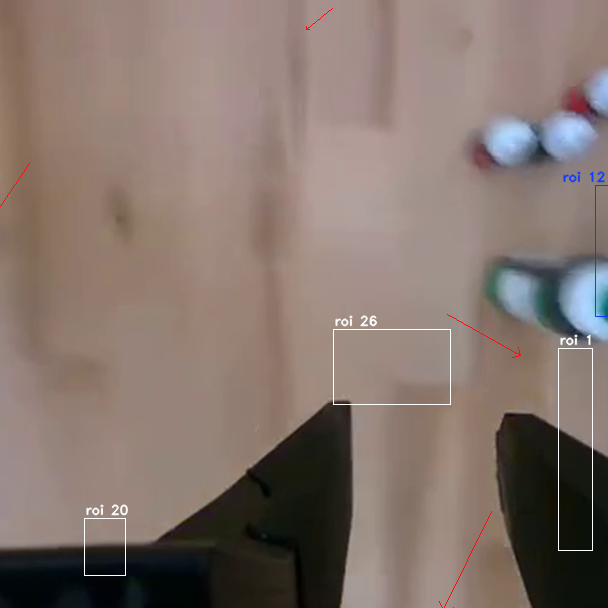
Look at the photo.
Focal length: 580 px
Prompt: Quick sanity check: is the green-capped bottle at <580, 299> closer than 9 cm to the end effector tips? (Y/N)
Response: N

